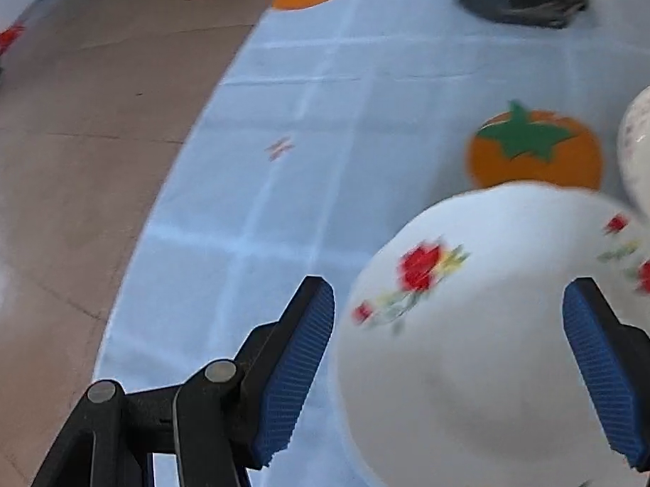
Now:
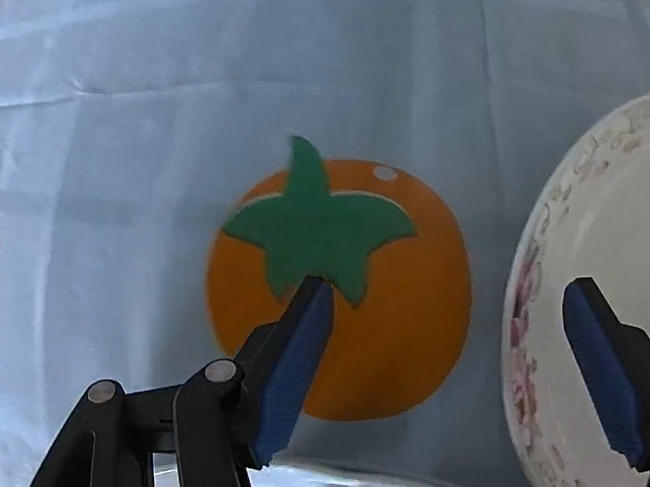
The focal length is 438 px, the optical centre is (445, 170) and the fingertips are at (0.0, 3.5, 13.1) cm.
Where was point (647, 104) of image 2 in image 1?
out of view
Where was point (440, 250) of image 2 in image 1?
[587, 143]
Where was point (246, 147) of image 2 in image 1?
[487, 103]
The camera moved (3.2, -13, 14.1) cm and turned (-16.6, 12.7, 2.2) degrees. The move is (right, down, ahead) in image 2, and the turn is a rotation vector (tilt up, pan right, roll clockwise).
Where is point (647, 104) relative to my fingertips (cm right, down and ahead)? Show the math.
In image 1: out of view, so can't triangulate
Depth by eye ≈ 13.7 cm
Right of the camera ≈ 6.9 cm
Down from the camera ≈ -2.3 cm
Offset = (right, down, depth) − fingertips = (6.9, -2.3, 13.7) − (0.0, 3.5, 13.1) = (6.9, -5.8, 0.6) cm
Is that point where the fingertips would close? no
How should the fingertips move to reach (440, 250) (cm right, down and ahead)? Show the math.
In image 1: (587, 143)
Lens distortion: small
With the camera's turn undone = (587, 143) rotated by (16.6, -12.7, -2.2) degrees = (487, 10)
Parallax in y = 10 − 250 = -240 px
Pixels from centre = 10 − 170 = -160 px
Depth = (focal length × move down − pixels from centre × move ahead) / parallax = (438 × (-13) − (-160) × 14.1) / (-240) = (-5694 − (-2256)) / (-240) = -3438 / (-240) = 14.3 cm
Right of the camera = (x − centre x) × depth / focal length = (440 − 445) × 14.3 / 438 = -0.2 cm
Down from the camera = (y − centre y) × depth / focal length = (250 − 170) × 14.3 / 438 = 2.6 cm
Offset = (right, down, depth) − fingertips = (-0.2, 2.6, 14.3) − (0.0, 3.5, 13.1) = (-0.2, -0.9, 1.2) cm
Is that point where the fingertips would close? maybe
